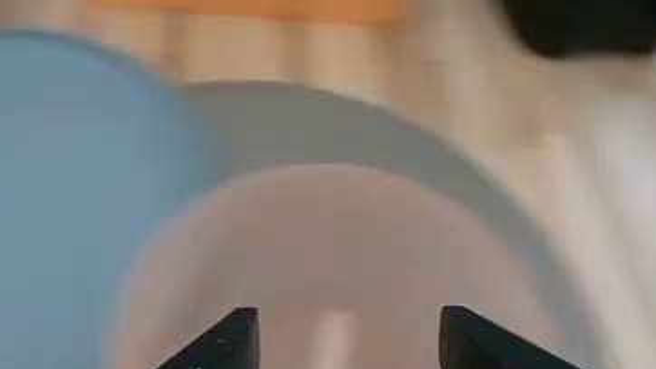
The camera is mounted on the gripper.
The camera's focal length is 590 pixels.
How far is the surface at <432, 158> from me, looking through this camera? 37.0 centimetres.
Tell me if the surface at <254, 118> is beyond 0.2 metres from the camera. Yes.
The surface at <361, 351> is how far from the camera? 28.2 centimetres.
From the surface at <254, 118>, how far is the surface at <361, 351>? 16.5 centimetres.
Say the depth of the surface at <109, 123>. 35.1 centimetres.
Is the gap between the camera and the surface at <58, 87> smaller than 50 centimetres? Yes.
